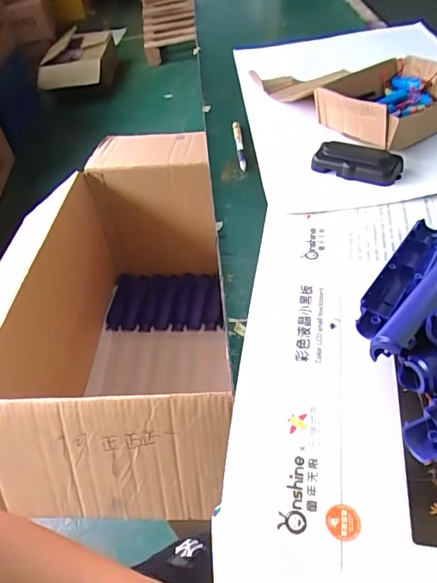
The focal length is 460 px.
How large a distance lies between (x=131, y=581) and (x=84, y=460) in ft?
1.123

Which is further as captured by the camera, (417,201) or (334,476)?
(417,201)

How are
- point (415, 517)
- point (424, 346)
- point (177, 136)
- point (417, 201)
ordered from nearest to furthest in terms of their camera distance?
point (415, 517), point (424, 346), point (417, 201), point (177, 136)

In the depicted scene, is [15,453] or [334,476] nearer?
[334,476]

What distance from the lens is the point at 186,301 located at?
1024mm

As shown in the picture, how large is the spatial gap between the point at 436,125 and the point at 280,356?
452 mm

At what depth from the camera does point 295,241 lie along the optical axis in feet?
1.663

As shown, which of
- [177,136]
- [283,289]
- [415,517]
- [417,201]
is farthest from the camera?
[177,136]

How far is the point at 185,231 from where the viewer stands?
1061 millimetres

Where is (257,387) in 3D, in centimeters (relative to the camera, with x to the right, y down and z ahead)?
(3.2, 7.9, 38.4)

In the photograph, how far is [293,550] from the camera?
0.294 meters

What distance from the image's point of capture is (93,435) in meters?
0.563

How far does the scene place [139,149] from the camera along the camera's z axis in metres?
1.115

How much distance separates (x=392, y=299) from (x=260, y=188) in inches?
8.93

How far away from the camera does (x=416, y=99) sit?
2.200 feet

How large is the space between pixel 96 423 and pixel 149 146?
0.737 meters

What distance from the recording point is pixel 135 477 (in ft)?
1.909

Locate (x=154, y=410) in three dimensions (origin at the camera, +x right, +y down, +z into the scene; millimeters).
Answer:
(-76, 140, 546)

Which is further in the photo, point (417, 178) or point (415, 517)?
point (417, 178)

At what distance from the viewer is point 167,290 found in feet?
3.474

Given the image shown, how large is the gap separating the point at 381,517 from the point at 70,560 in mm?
197

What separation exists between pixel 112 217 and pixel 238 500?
82.4 cm

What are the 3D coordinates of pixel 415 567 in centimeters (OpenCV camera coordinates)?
(12.0, 16.9, 28.3)
